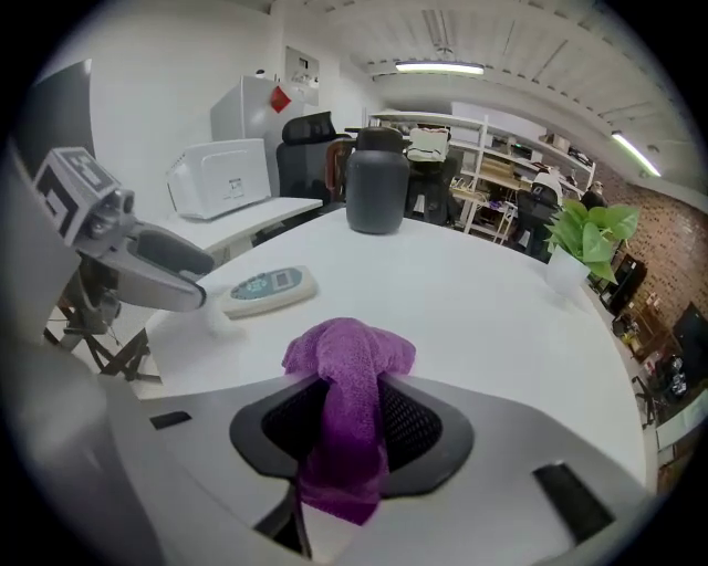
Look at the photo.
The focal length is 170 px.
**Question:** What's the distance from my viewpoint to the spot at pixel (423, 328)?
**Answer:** Maybe 6.6 in.

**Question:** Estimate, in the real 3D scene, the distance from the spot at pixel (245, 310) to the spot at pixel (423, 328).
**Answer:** The distance is about 7.7 in.

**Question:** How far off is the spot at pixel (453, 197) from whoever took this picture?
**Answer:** The depth is 52.6 in.

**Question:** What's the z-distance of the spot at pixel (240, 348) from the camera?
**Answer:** 5.6 in.

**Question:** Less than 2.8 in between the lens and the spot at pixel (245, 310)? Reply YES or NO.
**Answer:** NO

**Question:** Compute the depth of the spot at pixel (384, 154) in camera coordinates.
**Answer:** 10.0 in or so.

